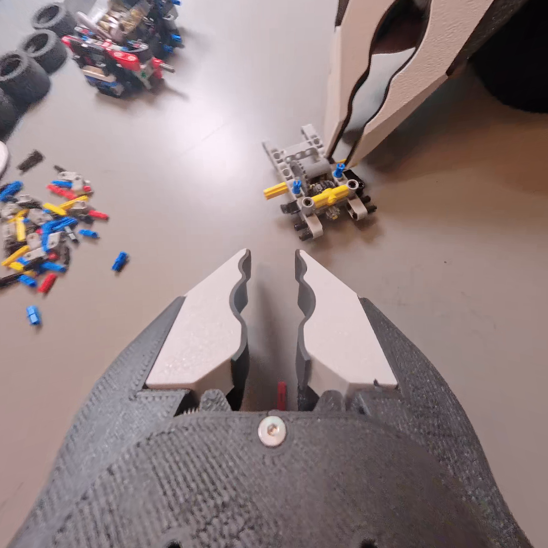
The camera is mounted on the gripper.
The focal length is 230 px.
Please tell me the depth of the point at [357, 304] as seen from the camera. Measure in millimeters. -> 92 millimetres, roughly.
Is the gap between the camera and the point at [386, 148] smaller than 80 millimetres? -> no
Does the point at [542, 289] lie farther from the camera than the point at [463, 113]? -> no
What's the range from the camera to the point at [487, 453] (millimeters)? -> Roughly 124 millimetres from the viewpoint.
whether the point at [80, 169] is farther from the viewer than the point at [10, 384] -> yes
